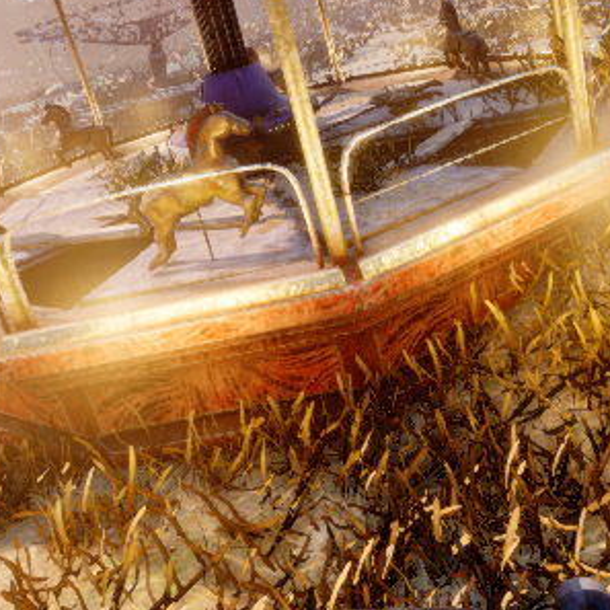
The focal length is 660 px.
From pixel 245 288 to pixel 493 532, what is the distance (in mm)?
1700

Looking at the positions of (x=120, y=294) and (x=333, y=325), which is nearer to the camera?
(x=333, y=325)

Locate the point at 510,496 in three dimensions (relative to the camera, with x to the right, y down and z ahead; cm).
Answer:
(91, 82, 307)

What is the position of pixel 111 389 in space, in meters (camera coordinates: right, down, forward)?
(-1.21, 0.50, 4.22)

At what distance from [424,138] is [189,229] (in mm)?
2536

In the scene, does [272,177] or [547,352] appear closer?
[547,352]

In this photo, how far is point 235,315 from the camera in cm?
344

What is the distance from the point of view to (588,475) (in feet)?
9.69

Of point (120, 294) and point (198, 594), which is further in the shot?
point (120, 294)

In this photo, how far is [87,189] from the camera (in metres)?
7.74

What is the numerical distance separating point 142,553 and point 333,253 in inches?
70.5

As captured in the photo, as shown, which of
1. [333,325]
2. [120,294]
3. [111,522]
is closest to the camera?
[333,325]

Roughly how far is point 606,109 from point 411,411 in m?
3.05

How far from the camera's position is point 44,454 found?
14.0ft

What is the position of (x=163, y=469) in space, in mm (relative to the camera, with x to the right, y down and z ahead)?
(-909, 1016, 4389)

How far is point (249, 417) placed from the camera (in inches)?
170

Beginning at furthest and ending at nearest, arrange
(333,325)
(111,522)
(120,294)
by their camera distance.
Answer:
(120,294), (111,522), (333,325)

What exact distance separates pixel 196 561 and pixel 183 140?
4.08 metres

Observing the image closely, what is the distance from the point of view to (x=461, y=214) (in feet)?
12.0

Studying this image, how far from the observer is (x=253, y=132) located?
6.09 metres

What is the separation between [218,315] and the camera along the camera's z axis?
137 inches

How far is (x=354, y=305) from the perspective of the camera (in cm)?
338

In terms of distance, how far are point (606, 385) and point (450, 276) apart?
990 millimetres
